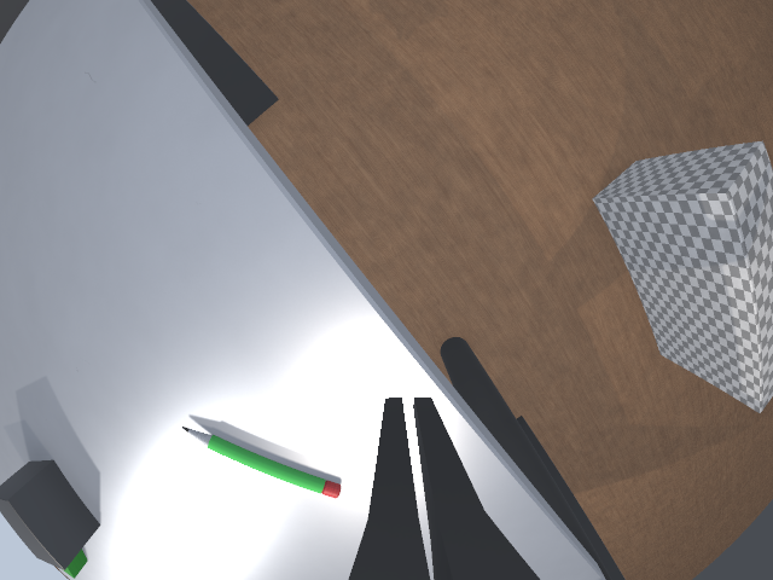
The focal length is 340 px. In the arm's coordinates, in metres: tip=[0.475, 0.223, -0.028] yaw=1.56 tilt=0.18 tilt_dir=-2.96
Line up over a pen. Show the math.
Pen: at (267, 464)
Spot straight below the gripper: (399, 337)
Error right in the image ≈ -0.070 m
Error up in the image ≈ -0.074 m
Image right, in the arm's axes = (cos(yaw), sin(yaw)) = (cos(1.56), sin(1.56)) = (0.011, 1.000)
Image up, in the arm's axes = (-sin(yaw), cos(yaw)) = (-1.000, 0.011)
Move = error right · image right + error up · image up = -0.070 · (0.011, 1.000) + (-0.074) · (-1.000, 0.011) = (0.073, -0.071) m
Target = tip + move = (0.475, 0.223) + (0.073, -0.071) = (0.548, 0.152) m
Length of the move = √(0.073² + (-0.071)²) = 0.102 m
Lined up before the move (within 0.02 m)? 0.102 ≥ 0.02, so no
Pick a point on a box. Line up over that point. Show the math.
Box: at (64, 500)
Spot straight below the gripper: (399, 337)
Error right in the image ≈ -0.298 m
Error up in the image ≈ -0.172 m
Image right, in the arm's axes = (cos(yaw), sin(yaw)) = (cos(1.56), sin(1.56)) = (0.011, 1.000)
Image up, in the arm's axes = (-sin(yaw), cos(yaw)) = (-1.000, 0.011)
Move = error right · image right + error up · image up = -0.298 · (0.011, 1.000) + (-0.172) · (-1.000, 0.011) = (0.169, -0.300) m
Target = tip + move = (0.475, 0.223) + (0.169, -0.300) = (0.644, -0.077) m
Length of the move = √(0.169² + (-0.300)²) = 0.344 m
Lined up before the move (within 0.02 m)? 0.344 ≥ 0.02, so no
